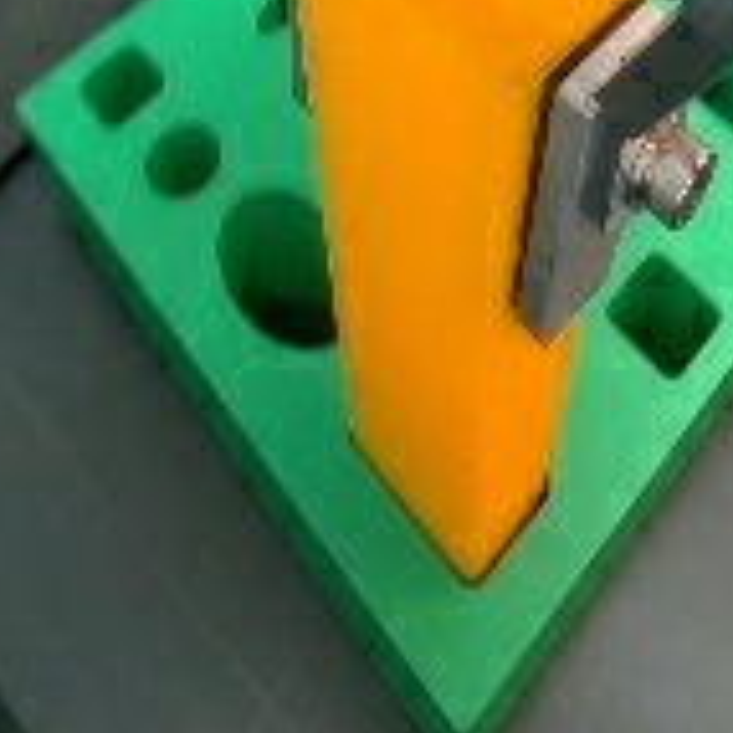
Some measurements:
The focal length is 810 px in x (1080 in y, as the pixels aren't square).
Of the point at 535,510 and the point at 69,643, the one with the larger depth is the point at 69,643.
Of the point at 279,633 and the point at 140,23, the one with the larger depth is the point at 140,23.
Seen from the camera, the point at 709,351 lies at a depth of two hundred thirty-five millimetres.
